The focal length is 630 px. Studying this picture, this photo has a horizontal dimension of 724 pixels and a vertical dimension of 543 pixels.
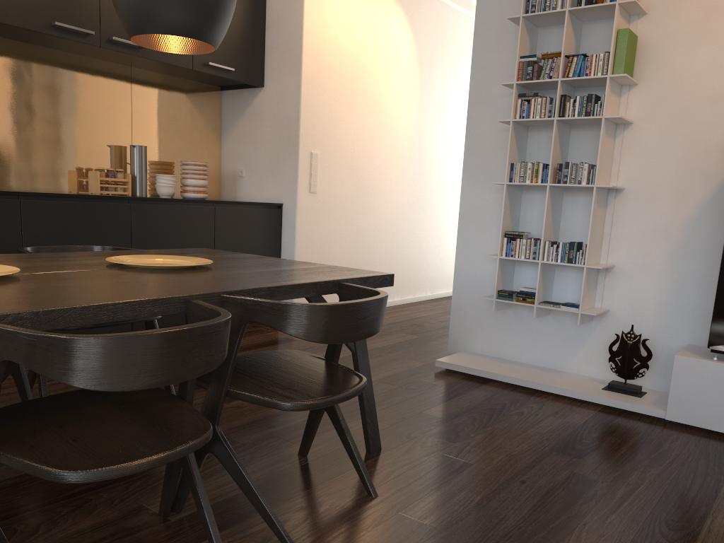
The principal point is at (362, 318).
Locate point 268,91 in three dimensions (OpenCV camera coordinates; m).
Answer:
(-0.70, -1.68, 4.64)

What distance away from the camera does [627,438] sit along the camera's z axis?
2.68 m

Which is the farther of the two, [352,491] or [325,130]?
[325,130]

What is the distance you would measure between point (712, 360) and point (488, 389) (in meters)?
1.04

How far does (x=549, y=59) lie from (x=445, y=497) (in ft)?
7.55

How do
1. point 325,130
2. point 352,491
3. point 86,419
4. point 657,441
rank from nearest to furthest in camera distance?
point 86,419 < point 352,491 < point 657,441 < point 325,130

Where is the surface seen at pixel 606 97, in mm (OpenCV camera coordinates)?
(1174, -1064, 3006)

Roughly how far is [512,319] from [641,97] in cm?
134

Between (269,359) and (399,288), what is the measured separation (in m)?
3.90

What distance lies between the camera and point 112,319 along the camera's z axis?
1.42 meters

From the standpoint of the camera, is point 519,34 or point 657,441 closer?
point 657,441

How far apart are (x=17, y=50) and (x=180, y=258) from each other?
239cm

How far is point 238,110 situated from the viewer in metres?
4.85

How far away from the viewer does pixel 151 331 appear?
1190mm

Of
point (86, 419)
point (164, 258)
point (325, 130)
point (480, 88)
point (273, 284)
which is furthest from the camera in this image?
point (325, 130)

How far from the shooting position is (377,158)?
17.4ft

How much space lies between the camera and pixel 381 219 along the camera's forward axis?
546 centimetres

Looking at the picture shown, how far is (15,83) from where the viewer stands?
12.2ft

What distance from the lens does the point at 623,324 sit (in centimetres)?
330

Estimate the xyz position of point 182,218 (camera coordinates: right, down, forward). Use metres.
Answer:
(-1.14, -0.64, 3.99)

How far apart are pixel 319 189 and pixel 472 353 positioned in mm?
1828

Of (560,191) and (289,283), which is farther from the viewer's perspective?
(560,191)

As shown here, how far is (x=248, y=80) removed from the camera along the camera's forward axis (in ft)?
14.9
